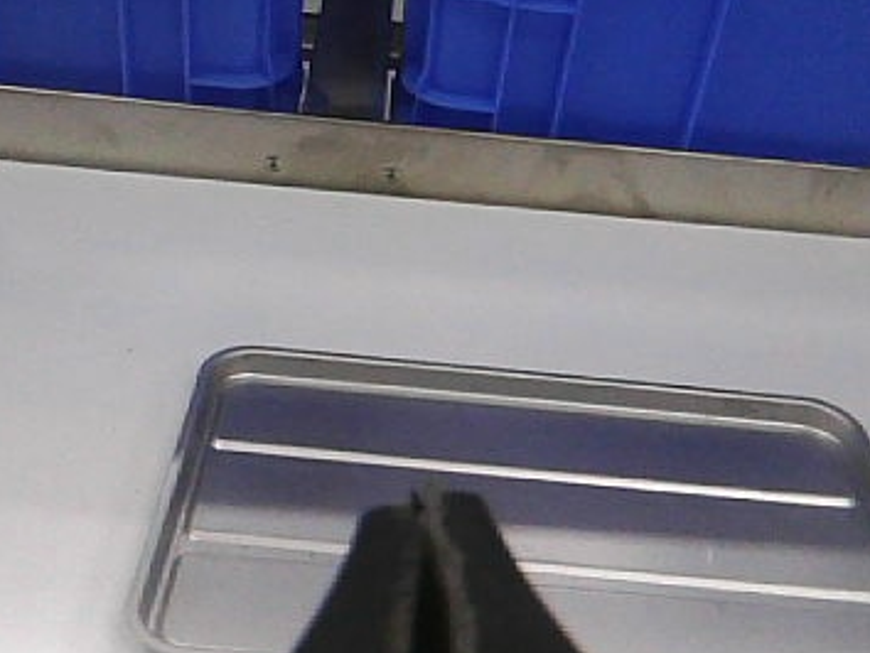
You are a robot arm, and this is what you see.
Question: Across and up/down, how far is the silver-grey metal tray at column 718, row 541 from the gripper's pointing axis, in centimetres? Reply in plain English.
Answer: The alignment correction needed for the silver-grey metal tray at column 718, row 541 in the gripper frame is 10 cm to the right and 15 cm down.

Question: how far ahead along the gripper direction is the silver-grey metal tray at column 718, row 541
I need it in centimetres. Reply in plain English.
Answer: Measured along the approach axis, the fingertips are short of the silver-grey metal tray at column 718, row 541 by 23 cm.

